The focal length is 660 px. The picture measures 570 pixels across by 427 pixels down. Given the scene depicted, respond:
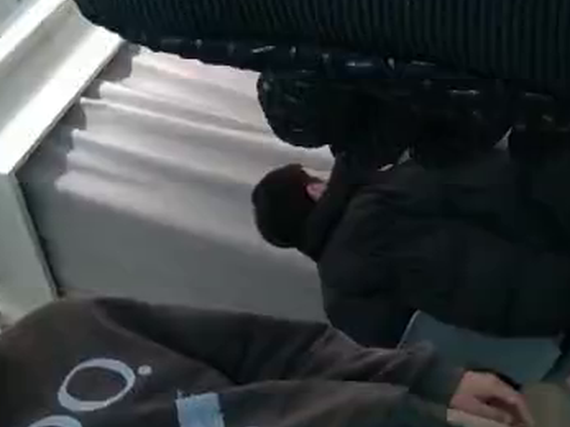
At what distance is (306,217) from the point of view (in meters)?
1.566

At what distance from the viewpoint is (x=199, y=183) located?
328.6cm

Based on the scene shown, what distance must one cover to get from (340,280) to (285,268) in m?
1.645

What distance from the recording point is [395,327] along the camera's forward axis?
137.3cm

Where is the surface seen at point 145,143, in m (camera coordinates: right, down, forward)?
(-0.685, -0.345, 3.410)

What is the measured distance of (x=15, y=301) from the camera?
3.972 metres

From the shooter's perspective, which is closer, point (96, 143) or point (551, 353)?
point (551, 353)

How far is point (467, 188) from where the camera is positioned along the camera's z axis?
127.0cm

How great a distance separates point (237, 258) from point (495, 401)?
245.5 cm

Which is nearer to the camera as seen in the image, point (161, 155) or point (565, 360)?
point (565, 360)

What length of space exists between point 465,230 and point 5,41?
2.566 m

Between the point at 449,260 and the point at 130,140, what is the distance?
246.5cm

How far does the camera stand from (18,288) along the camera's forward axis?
3844mm

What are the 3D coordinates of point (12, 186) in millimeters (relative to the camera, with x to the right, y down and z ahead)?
(-1227, -120, 3171)

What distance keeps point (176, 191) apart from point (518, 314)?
2309 mm

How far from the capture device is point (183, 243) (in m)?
3.221

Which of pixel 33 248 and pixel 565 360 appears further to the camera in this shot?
pixel 33 248

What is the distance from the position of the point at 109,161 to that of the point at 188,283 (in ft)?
2.322

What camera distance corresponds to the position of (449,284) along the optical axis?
4.033 ft

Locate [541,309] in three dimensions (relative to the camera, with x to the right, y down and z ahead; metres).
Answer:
(0.467, 0.176, 1.156)

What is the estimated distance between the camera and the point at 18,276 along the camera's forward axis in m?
3.752
